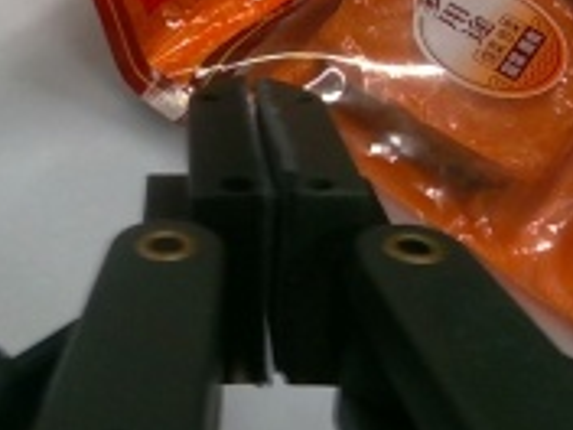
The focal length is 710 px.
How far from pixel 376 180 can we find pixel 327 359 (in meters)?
0.07

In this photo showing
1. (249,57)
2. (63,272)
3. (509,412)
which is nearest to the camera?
(509,412)

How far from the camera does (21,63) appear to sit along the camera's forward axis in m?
0.16

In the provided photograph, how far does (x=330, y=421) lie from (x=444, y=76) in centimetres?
7.6

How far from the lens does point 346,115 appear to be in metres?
0.15

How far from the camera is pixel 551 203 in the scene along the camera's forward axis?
155 millimetres

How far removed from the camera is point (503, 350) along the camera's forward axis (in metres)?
0.06

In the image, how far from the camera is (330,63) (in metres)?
0.16

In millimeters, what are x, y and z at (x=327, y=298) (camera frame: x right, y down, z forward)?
(4, 10, 85)

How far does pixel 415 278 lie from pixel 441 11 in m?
0.11

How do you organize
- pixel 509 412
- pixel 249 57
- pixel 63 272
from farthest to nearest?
pixel 249 57 > pixel 63 272 > pixel 509 412

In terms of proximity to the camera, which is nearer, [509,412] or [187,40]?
[509,412]

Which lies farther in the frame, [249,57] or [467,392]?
[249,57]

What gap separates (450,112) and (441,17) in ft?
0.09

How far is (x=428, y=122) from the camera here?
0.15 metres

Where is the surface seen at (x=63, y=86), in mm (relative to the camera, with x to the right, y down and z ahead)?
(-53, -30, 160)

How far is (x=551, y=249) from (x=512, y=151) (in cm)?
2.2

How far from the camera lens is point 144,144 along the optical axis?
0.16 metres

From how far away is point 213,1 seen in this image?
165 millimetres

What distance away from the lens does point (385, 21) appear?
0.16m

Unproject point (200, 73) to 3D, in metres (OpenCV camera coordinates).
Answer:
(-0.020, -0.032, 0.157)

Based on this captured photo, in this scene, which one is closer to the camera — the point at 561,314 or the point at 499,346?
the point at 499,346

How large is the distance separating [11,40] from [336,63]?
0.257ft
